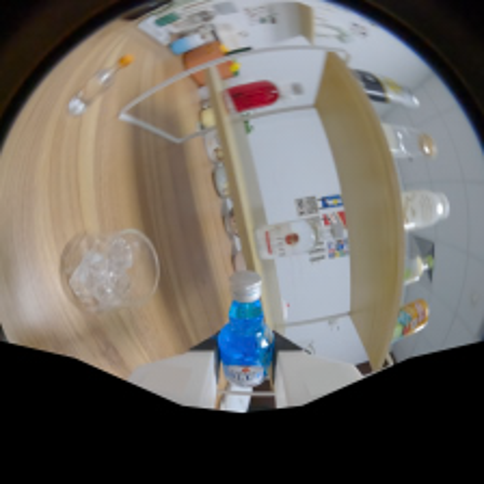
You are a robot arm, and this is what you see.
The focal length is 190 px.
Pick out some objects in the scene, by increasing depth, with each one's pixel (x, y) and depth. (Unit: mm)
1. red liquid bottle: [260, 93], 167 mm
2. clear glass bottle: [299, 236], 188 mm
3. wooden shelf: [366, 169], 191 mm
4. clear jar: [219, 173], 576 mm

